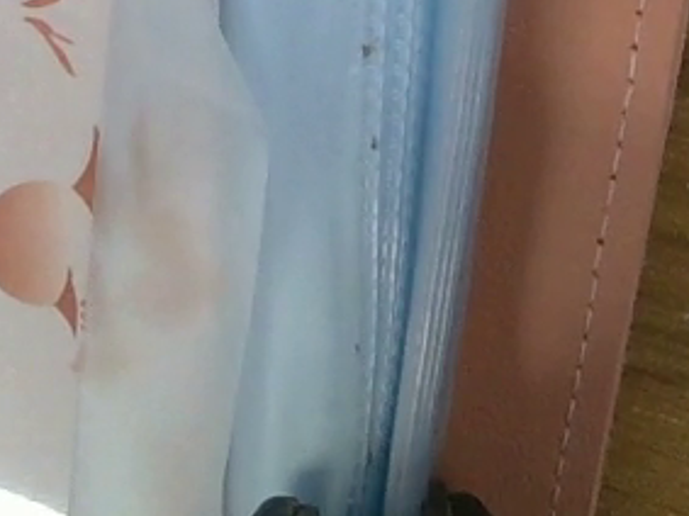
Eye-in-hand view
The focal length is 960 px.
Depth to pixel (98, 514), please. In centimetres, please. The camera sees pixel (98, 514) at a depth of 9.9 cm.
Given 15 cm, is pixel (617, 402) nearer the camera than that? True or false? True.
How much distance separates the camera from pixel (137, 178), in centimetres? Pixel (137, 178) has a depth from the camera of 9.3 cm.
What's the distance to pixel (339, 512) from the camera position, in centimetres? From the viewpoint of this photo, pixel (339, 512) is 9.2 cm away.
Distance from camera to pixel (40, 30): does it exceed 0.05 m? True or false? True.
